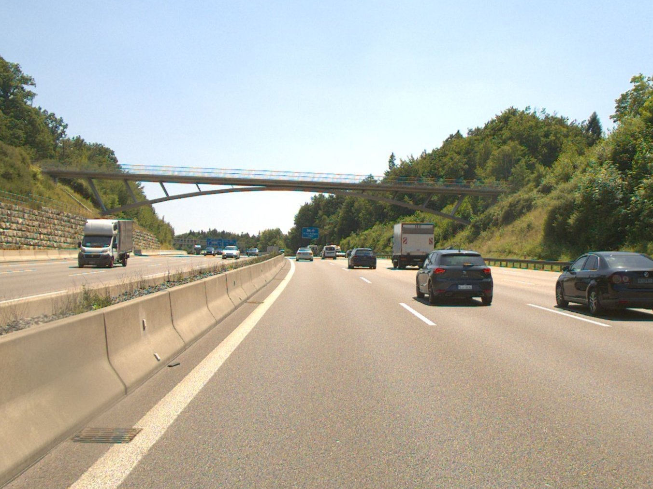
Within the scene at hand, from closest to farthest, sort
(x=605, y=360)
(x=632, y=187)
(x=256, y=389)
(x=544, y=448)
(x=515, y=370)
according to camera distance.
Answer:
1. (x=544, y=448)
2. (x=256, y=389)
3. (x=515, y=370)
4. (x=605, y=360)
5. (x=632, y=187)

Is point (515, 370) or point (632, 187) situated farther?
point (632, 187)

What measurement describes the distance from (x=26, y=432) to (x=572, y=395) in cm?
528

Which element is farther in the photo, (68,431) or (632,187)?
(632,187)

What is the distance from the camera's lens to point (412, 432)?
6.43 m

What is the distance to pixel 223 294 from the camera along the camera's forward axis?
17.4m

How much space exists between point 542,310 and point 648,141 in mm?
50853

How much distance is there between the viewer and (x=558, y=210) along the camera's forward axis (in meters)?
68.6

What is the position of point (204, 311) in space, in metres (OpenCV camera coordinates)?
(-2.20, 1.16, 14.20)

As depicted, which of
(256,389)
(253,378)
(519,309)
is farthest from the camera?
(519,309)

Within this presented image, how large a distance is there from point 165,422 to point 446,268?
13.9 meters

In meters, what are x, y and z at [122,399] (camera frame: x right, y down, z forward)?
(-1.97, 1.43, 7.61)

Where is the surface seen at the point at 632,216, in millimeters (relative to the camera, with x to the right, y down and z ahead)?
(22768, -1945, 57477)

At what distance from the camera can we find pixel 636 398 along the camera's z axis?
7.93 metres

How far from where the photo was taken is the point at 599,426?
6.65 metres

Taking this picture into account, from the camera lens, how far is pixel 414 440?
6200 mm

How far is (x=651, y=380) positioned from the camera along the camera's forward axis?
8.93m

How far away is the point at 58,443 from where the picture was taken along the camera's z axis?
19.3 feet

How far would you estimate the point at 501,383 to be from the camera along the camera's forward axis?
28.9ft

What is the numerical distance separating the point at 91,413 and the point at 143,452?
40.7 inches

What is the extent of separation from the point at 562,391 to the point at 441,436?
2.39 metres

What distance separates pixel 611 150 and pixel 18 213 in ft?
178
